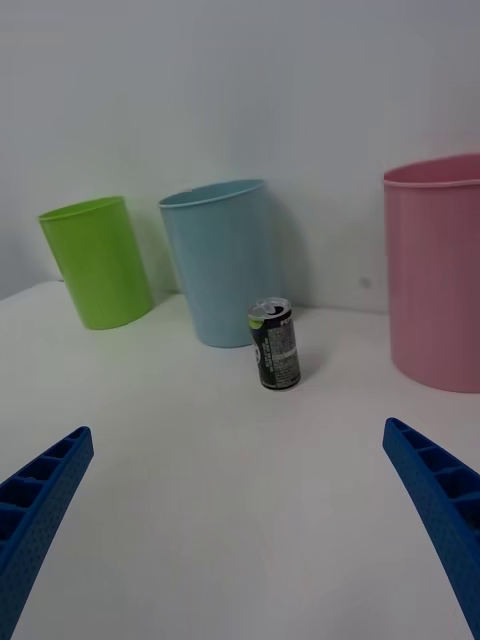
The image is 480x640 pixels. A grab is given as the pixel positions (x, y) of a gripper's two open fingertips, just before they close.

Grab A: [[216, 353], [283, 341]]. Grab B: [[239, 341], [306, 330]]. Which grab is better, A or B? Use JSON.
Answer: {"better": "B", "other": "finger_hits_object"}

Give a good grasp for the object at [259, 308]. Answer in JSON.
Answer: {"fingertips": [[243, 335], [302, 325]]}

